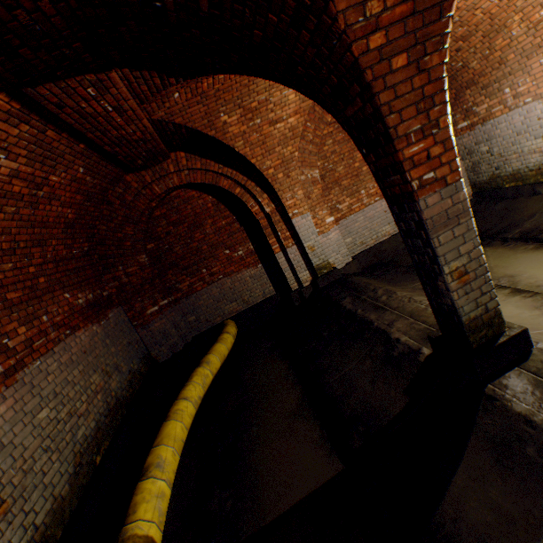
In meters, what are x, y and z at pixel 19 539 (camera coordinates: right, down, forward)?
(-2.32, 2.46, 2.63)

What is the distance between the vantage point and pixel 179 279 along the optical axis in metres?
7.54

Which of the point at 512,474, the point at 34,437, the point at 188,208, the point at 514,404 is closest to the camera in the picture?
the point at 512,474

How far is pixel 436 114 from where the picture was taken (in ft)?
7.63

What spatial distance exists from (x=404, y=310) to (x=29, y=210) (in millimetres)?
5659

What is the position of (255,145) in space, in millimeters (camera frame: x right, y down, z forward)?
(-348, -2663, 5927)

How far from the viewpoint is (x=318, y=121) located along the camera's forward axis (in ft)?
22.8

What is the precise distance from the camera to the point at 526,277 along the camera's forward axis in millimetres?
4612

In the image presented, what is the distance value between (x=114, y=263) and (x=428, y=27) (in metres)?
6.71

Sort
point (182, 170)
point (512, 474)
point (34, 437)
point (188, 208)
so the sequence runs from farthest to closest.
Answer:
point (188, 208) > point (182, 170) > point (34, 437) > point (512, 474)

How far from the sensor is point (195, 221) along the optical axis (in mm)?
7399

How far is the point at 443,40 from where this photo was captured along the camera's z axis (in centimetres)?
216

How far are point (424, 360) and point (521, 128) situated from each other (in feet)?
19.8

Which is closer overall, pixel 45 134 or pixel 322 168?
pixel 45 134

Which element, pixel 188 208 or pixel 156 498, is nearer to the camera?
pixel 156 498

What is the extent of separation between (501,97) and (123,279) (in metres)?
9.25

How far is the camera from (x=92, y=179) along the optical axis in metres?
5.16

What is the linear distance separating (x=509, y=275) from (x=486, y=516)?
13.5ft

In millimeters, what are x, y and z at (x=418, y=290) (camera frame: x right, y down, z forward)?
(2718, 347, 5285)

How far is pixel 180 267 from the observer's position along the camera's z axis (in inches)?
295

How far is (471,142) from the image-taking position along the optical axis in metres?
7.19

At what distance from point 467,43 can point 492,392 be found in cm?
684

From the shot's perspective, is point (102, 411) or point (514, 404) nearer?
point (514, 404)
